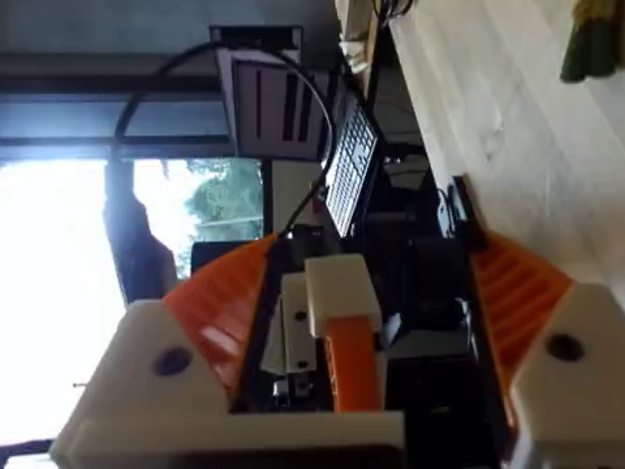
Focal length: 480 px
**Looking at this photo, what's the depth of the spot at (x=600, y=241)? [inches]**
Somewhere near 11.3 in.

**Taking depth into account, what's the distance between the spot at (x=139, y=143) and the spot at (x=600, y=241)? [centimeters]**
Around 373.5 cm, point to point.

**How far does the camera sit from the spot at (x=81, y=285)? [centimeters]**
299.1 cm from the camera.

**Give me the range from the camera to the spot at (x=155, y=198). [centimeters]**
The depth is 360.2 cm.

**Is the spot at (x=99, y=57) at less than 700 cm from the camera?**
yep

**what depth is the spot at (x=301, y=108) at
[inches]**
About 49.6 in.

